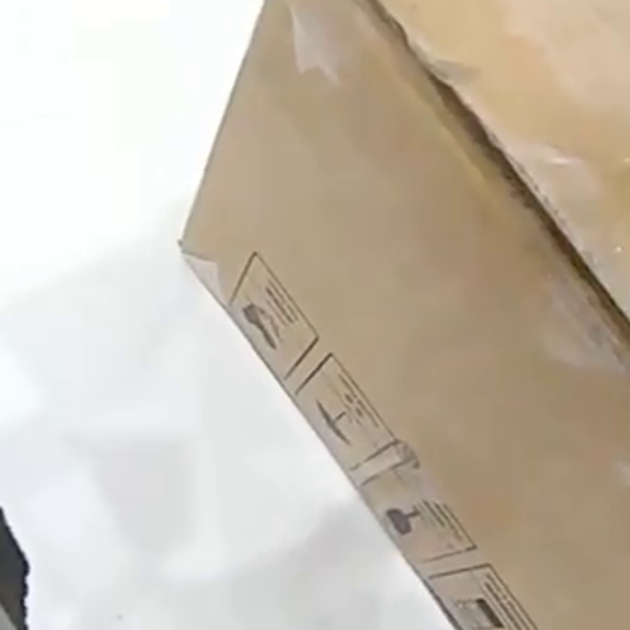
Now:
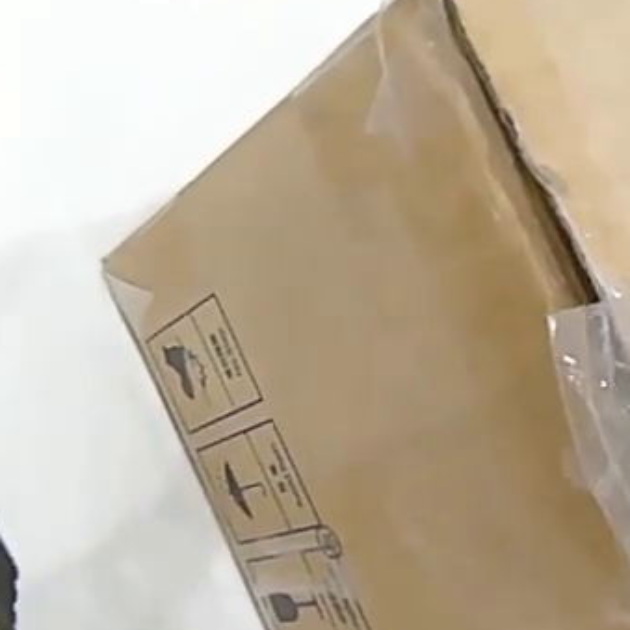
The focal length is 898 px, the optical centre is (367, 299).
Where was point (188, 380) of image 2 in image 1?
[266, 332]
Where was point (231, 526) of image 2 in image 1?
[339, 456]
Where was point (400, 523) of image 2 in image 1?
[449, 424]
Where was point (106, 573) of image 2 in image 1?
[233, 514]
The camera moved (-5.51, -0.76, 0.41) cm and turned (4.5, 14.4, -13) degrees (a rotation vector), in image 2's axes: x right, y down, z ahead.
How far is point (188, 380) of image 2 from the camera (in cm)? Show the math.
Same point in image 1: (266, 332)
Lens distortion: small
With the camera's turn undone = (266, 332) rotated by (-4.5, -14.4, 13) degrees = (13, 355)
Parallax in x = 13 − 188 = -175 px
Pixels from centre = 13 − 367 = -354 px
Depth = (focal length × move right − pixels from centre × move ahead) / parallax = (898 × (-5.51) − (-354) × 0.41) / (-175) = (-4947.98 − (-145.14)) / (-175) = -4802.84 / (-175) = 27.4 cm
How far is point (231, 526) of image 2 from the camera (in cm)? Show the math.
Same point in image 1: (339, 456)
Lens distortion: small
With the camera's turn undone = (339, 456) rotated by (-4.5, -14.4, 13) degrees = (60, 501)
Parallax in x = 60 − 231 = -171 px
Pixels from centre = 60 − 367 = -307 px
Depth = (focal length × move right − pixels from centre × move ahead) / parallax = (898 × (-5.51) − (-307) × 0.41) / (-171) = (-4947.98 − (-125.87)) / (-171) = -4822.11 / (-171) = 28.2 cm
